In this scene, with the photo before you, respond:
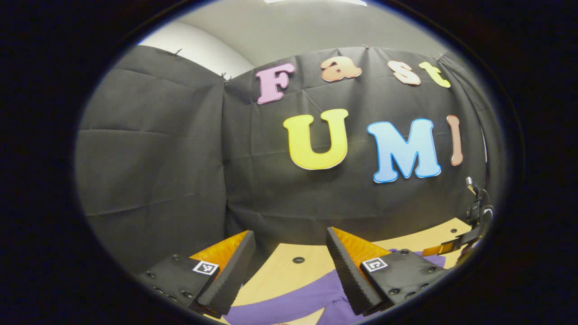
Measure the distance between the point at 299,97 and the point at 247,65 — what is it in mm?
3164

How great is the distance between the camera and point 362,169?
2.284 feet

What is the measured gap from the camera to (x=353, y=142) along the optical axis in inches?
28.60

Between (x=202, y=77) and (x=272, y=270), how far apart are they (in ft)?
5.658

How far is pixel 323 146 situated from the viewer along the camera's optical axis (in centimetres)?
81.3

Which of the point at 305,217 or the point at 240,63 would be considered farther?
the point at 240,63

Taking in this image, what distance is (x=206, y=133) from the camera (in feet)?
3.298

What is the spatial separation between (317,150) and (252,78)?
0.984m

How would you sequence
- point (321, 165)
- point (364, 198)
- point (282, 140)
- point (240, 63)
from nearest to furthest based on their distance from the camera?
1. point (364, 198)
2. point (321, 165)
3. point (282, 140)
4. point (240, 63)

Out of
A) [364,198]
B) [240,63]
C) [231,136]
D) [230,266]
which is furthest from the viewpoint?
[240,63]

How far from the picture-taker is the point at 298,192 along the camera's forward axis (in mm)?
842

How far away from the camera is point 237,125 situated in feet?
3.582

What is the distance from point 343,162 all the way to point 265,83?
955mm

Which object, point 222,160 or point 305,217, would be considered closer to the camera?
point 305,217

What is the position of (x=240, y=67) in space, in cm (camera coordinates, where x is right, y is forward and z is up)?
(-112.6, 247.5, 255.4)

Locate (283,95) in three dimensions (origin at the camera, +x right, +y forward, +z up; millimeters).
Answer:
(-36, 952, 580)

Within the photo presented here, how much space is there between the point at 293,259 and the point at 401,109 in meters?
1.150

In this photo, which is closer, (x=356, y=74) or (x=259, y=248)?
(x=356, y=74)

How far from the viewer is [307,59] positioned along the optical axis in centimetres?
88.7

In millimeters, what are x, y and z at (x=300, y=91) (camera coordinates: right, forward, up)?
(87, 901, 596)

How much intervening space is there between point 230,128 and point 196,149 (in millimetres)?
362

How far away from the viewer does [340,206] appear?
0.724m

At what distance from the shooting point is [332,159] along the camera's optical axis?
77.5cm
